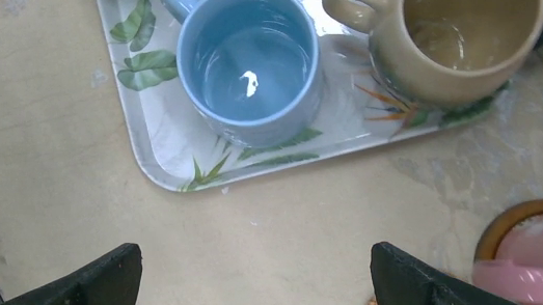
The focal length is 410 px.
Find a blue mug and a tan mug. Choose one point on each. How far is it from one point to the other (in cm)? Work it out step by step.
Blue mug: at (249, 71), depth ≈ 33.0 cm
Tan mug: at (455, 25), depth ≈ 30.2 cm
Difference across the image ≈ 15.7 cm
Depth difference = 33.0 - 30.2 = 2.8 cm
Total distance = √(difference across the image² + depth difference²) = √(15.7² + 2.8²) = 15.9 cm
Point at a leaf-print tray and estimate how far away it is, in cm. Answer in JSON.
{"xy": [179, 151], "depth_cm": 34.8}
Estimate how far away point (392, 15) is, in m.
0.24
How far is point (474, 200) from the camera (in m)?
0.33
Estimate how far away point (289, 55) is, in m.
0.32
